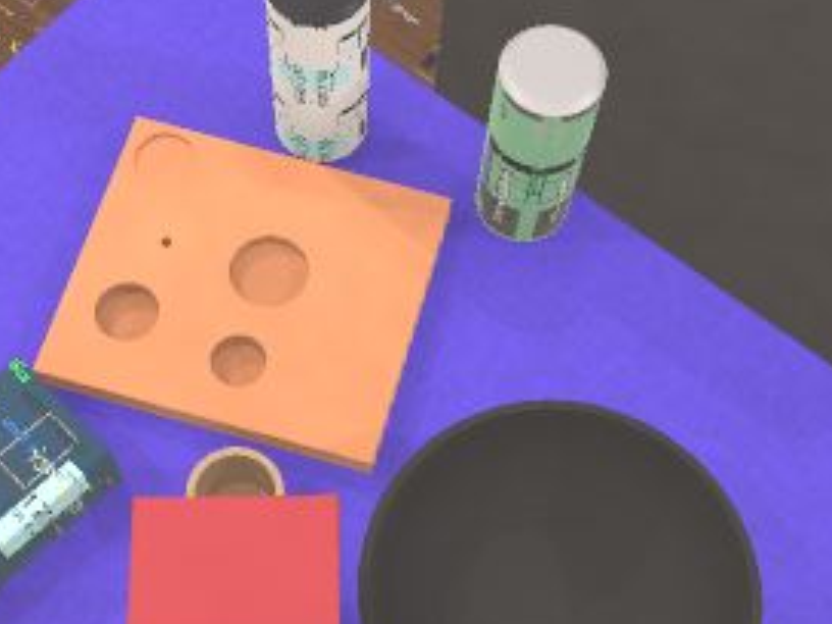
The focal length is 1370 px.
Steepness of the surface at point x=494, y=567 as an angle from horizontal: 0°
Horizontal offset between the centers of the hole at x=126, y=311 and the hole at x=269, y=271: 8.0 cm
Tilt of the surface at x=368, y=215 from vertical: 90°
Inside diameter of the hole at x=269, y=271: 4.4 cm
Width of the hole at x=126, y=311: 3.5 cm
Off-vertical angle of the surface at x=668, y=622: 45°
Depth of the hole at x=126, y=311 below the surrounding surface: 1.3 cm
